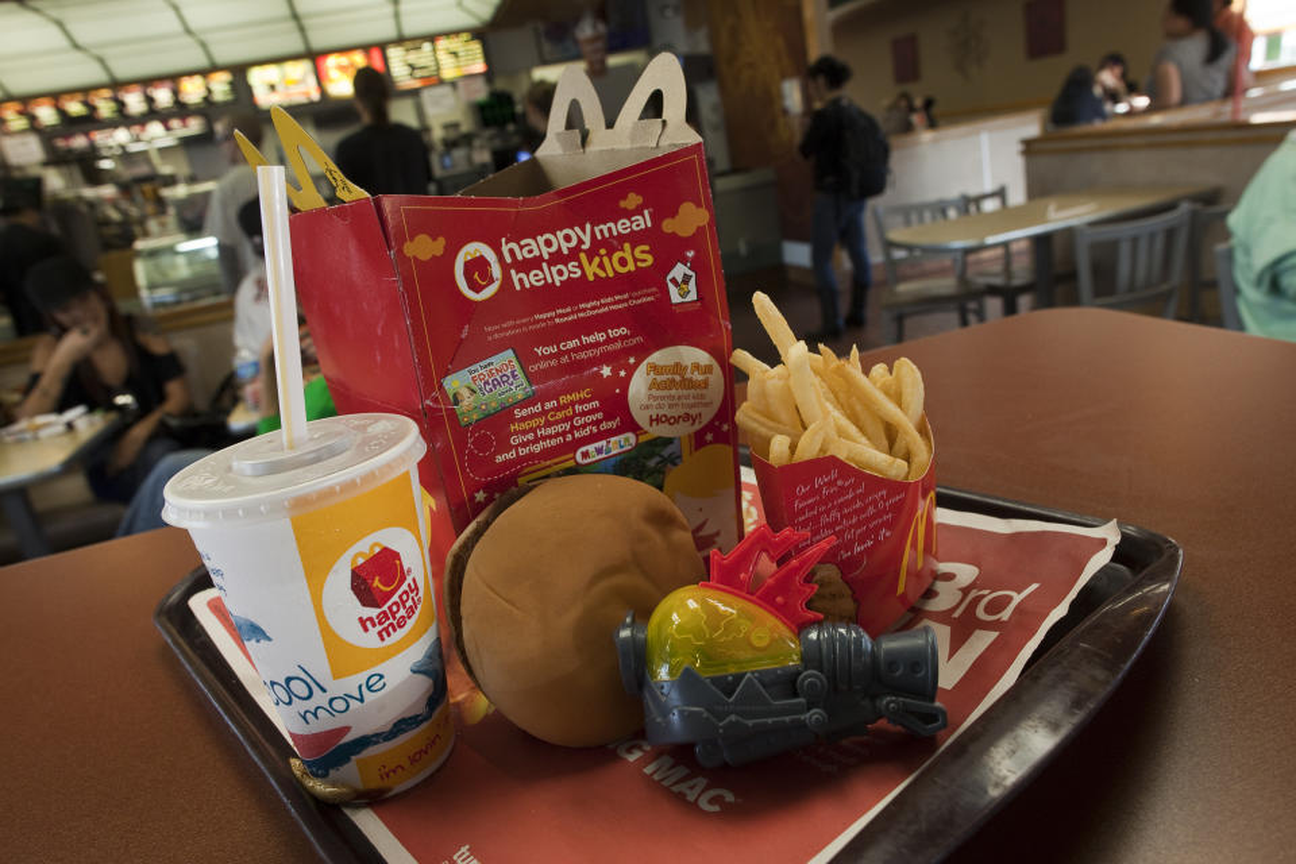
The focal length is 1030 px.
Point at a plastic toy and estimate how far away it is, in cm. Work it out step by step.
Position in the image: (770, 660)
Edge pixels: (618, 644), (934, 679)
Size in pixels = sqrt((934 - 618)**2 + (679 - 644)**2) = 318 px
True size ~ 9.5 cm
Depth = focal length * true size / size in pixels = 1030 * 9.5 / 318 = 30.8 cm
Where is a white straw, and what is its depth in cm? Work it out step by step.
Position in the image: (284, 303)
Edge pixels: (270, 165), (294, 448)
Size in pixels = sqrt((294 - 270)**2 + (448 - 165)**2) = 284 px
True size ~ 8.7 cm
Depth = focal length * true size / size in pixels = 1030 * 8.7 / 284 = 31.6 cm
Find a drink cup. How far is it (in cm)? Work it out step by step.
Position in the image: (330, 593)
Edge pixels: (278, 434), (394, 793)
Size in pixels = sqrt((394 - 278)**2 + (793 - 434)**2) = 377 px
True size ~ 11.7 cm
Depth = focal length * true size / size in pixels = 1030 * 11.7 / 377 = 32.0 cm
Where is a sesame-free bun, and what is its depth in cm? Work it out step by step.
Position in the image: (564, 601)
Edge pixels: (516, 722), (616, 477)
Size in pixels = sqrt((616 - 516)**2 + (722 - 477)**2) = 265 px
True size ~ 8.9 cm
Depth = focal length * true size / size in pixels = 1030 * 8.9 / 265 = 34.6 cm
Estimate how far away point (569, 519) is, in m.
0.351
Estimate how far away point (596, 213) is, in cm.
37.7
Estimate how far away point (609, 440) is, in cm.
39.1
